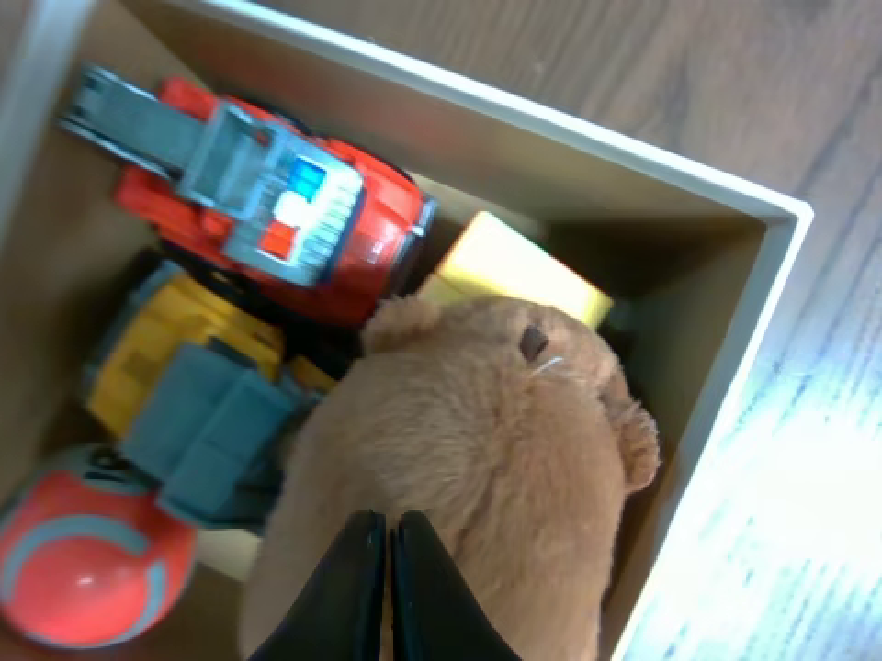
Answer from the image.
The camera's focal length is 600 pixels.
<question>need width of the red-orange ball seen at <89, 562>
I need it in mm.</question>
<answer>About 52 millimeters, judging by the image.</answer>
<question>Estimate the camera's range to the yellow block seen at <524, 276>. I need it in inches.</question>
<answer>The depth is 7.1 inches.</answer>
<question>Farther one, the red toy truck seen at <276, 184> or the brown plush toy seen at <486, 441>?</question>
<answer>the red toy truck</answer>
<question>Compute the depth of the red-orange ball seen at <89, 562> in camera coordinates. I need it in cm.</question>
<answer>16.7 centimeters from the camera.</answer>
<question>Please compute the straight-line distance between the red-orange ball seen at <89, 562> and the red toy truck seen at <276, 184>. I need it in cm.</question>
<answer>It comes to 11.9 centimeters.</answer>
